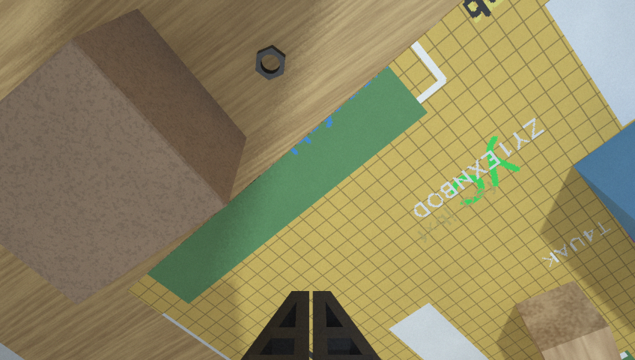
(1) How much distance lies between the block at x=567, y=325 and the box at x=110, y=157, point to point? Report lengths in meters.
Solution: around 0.249 m
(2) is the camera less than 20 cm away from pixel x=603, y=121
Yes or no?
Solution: no
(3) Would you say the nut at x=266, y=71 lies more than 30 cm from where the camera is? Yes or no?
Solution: no
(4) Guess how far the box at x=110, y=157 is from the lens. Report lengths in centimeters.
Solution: around 16.7 cm
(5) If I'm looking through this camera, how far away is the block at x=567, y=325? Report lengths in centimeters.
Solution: around 26.3 cm
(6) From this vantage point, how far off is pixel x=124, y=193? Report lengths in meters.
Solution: around 0.174 m
